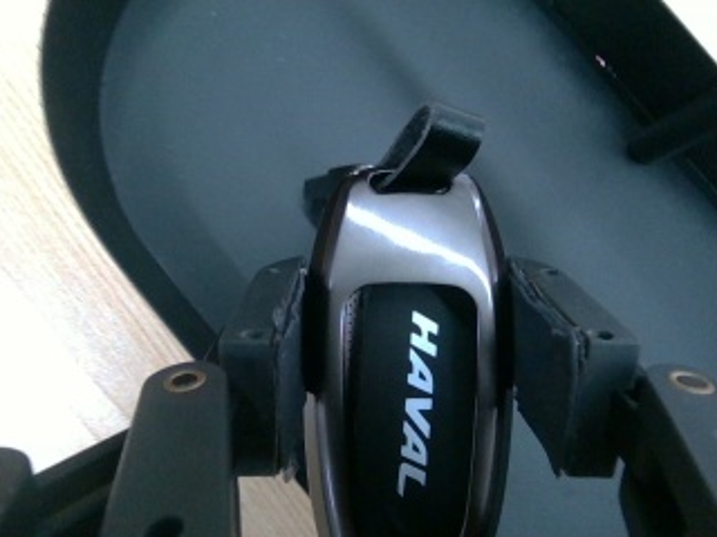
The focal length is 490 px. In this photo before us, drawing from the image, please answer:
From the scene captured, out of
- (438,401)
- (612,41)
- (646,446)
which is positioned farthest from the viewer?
(612,41)

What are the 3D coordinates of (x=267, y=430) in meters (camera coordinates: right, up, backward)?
(-0.014, -0.025, -0.074)

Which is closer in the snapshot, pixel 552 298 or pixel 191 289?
pixel 552 298

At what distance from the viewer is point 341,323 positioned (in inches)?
3.47

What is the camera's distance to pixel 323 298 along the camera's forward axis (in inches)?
3.52

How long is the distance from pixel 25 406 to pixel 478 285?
5.41 inches

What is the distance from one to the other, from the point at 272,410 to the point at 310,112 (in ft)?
0.355

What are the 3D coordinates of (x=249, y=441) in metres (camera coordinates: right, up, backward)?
(-0.017, -0.027, -0.075)

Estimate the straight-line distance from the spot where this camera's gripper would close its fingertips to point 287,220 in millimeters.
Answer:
56

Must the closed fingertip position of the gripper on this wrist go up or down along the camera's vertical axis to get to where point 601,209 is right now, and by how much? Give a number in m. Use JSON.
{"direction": "up", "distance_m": 0.026}

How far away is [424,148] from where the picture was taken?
0.085m

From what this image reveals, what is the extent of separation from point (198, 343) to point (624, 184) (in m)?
0.143

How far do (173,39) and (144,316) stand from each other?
0.088 meters

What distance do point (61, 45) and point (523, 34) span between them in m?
0.139

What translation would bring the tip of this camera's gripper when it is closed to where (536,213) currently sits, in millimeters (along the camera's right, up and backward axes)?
(47, 24, -42)

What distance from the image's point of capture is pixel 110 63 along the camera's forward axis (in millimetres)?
153

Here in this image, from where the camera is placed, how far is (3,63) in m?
0.152

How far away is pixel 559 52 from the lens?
15.9 centimetres

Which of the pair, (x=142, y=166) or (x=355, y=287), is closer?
(x=355, y=287)

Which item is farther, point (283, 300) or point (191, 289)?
point (191, 289)

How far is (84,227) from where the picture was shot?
0.149 m

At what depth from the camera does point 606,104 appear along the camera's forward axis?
15.8 centimetres

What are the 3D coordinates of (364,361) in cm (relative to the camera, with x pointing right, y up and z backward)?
(0.1, -1.7, -8.8)

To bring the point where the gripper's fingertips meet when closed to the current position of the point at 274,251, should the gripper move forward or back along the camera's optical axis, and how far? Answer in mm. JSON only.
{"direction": "forward", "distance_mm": 39}

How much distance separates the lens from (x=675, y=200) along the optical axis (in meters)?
0.156

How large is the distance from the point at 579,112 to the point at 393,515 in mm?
136

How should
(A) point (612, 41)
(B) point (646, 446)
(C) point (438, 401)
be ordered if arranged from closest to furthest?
1. (B) point (646, 446)
2. (C) point (438, 401)
3. (A) point (612, 41)
